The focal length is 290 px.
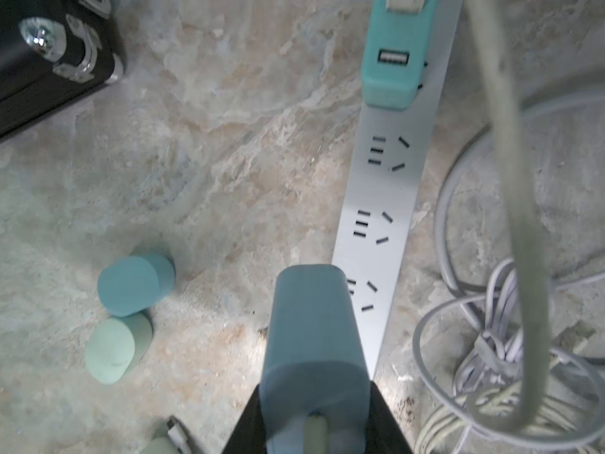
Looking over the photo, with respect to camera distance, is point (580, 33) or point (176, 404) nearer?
point (580, 33)

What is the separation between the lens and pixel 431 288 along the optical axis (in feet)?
0.661

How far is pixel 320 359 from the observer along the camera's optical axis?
0.072m

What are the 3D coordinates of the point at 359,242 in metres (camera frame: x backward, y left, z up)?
(-0.179, -0.036, -0.009)

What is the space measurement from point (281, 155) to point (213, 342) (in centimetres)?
15.5

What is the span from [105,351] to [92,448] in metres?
0.131

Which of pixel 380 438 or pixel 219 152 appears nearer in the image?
pixel 380 438

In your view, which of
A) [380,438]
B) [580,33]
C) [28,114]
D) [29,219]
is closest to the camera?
[380,438]

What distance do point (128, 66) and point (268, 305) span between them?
0.210m

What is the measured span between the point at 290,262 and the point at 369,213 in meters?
0.075

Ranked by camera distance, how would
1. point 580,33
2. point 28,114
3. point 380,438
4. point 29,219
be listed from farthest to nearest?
point 29,219
point 28,114
point 580,33
point 380,438

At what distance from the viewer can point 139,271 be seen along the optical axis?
22.4 cm

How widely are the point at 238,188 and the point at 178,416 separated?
199 millimetres

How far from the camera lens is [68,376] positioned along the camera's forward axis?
11.17 inches

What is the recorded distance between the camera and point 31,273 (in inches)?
11.07

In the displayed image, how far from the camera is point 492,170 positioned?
18.5 centimetres

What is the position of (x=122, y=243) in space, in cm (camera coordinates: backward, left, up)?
(-25.3, 15.6, -1.4)

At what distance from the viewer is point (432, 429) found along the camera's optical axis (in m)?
0.211

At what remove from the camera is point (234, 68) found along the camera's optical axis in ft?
0.711

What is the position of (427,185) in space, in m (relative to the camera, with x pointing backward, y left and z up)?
(-0.196, -0.086, 0.026)

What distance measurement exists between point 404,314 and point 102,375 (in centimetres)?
24.9

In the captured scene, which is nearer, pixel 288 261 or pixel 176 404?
pixel 288 261

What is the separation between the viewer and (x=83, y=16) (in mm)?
203
